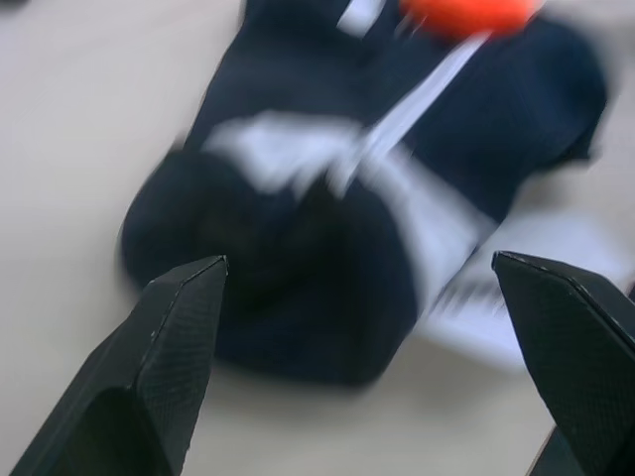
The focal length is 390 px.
Q1. How distant is pixel 586,308 from pixel 419,187? Measure in inches.
A1. 4.5 inches.

Q2. How distant is pixel 512,291 from pixel 552,383? Measure in inches.
A2. 0.9 inches.

Q3. How distant is pixel 196,309 from pixel 630,402? Measure in inches.
A3. 3.0 inches.

Q4. Could you figure out which of pixel 549,371 and pixel 419,187 is farther away?
A4. Pixel 419,187.

Q5. Pixel 586,308 is it farther from camera than pixel 512,291? (Y/N)
A5. N.

